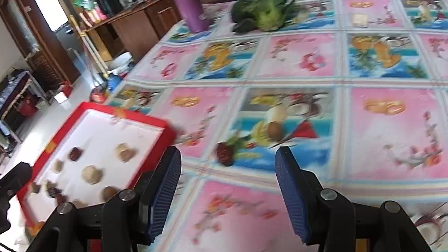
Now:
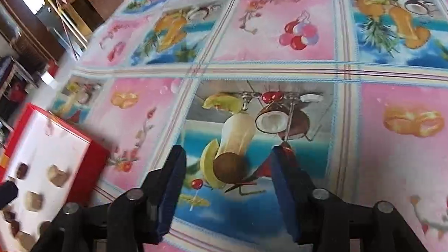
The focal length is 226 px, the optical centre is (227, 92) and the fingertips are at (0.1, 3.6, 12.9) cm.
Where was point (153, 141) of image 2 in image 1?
[215, 125]
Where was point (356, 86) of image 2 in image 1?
[348, 89]
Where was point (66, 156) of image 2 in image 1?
[130, 140]
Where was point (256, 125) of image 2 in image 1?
[288, 111]
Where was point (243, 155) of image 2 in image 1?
[281, 127]
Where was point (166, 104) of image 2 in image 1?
[223, 103]
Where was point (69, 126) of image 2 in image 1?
[138, 118]
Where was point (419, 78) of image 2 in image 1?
[389, 83]
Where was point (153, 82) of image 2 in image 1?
[210, 90]
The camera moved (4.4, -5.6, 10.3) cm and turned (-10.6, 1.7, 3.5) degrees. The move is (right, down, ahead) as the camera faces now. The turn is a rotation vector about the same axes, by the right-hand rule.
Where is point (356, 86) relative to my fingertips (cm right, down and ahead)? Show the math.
Same point in image 1: (348, 89)
Lens distortion: significant, but it mostly cancels in the depth
Without the rotation = (348, 89) rotated by (10.6, -1.7, -3.5) degrees = (340, 40)
Parallax in y = 40 - 86 = -46 px
Pixels from centre = 40 - 92 = -52 px
Depth = (focal length · move down - pixels from centre · move ahead) / parallax = (226 · (-5.6) - (-52) · 10.3) / (-46) = (-1265.6 - (-535.6)) / (-46) = -730 / (-46) = 15.9 cm
Right of the camera ≈ 10.2 cm
Down from the camera ≈ -0.5 cm
Offset = (right, down, depth) - fingertips = (10.2, -0.5, 15.9) - (0.1, 3.6, 12.9) = (10.1, -4.1, 3.0) cm
Between the fingers? no
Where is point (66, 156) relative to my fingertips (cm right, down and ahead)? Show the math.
Same point in image 1: (130, 140)
Lens distortion: too large to triangulate
Estimated depth ≈ 22.0 cm
Right of the camera ≈ -20.1 cm
Down from the camera ≈ 8.0 cm
Offset = (right, down, depth) - fingertips = (-20.1, 8.0, 22.0) - (0.1, 3.6, 12.9) = (-20.2, 4.4, 9.1) cm
Between the fingers? no
